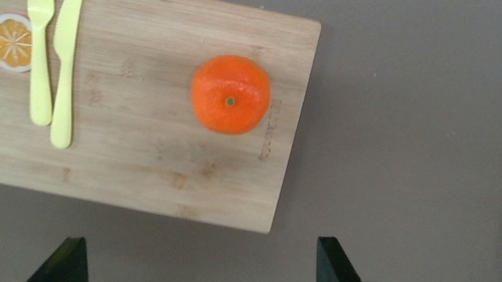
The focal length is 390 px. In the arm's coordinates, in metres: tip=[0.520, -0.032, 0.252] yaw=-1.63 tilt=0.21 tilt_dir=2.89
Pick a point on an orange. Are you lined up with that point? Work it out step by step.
Orange: pixel (229, 86)
Spot straight below the gripper: (223, 109)
Gap right in the image: about 0.006 m
Gap up in the image: about 0.019 m
Image right, in the arm's axes = (cos(yaw), sin(yaw)) = (cos(-1.63), sin(-1.63)) = (-0.059, -0.998)
Image up, in the arm's axes = (-sin(yaw), cos(yaw)) = (0.998, -0.059)
Move = gap right * image right + gap up * image up = 0.006 * (-0.059, -0.998) + 0.019 * (0.998, -0.059) = (0.019, -0.007) m
Target = tip + move = (0.520, -0.032) + (0.019, -0.007) = (0.539, -0.039) m
Distance to move = sqrt(0.019^2 + (-0.007)^2) = 0.02025 m
Lined up (within 0.02 m)? 0.02025 >= 0.02, so no
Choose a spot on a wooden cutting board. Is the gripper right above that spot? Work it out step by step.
Wooden cutting board: pixel (140, 154)
Spot straight below the gripper: (223, 109)
Gap right in the image: about -0.093 m
Gap up in the image: about -0.069 m
Image right, in the arm's axes = (cos(yaw), sin(yaw)) = (cos(-1.63), sin(-1.63)) = (-0.059, -0.998)
Image up, in the arm's axes = (-sin(yaw), cos(yaw)) = (0.998, -0.059)
Move = gap right * image right + gap up * image up = -0.093 * (-0.059, -0.998) + (-0.069) * (0.998, -0.059) = (-0.063, 0.097) m
Target = tip + move = (0.520, -0.032) + (-0.063, 0.097) = (0.457, 0.065) m
Distance to move = sqrt((-0.063)^2 + 0.097^2) = 0.116 m
Lined up (within 0.02 m)? 0.116 >= 0.02, so no
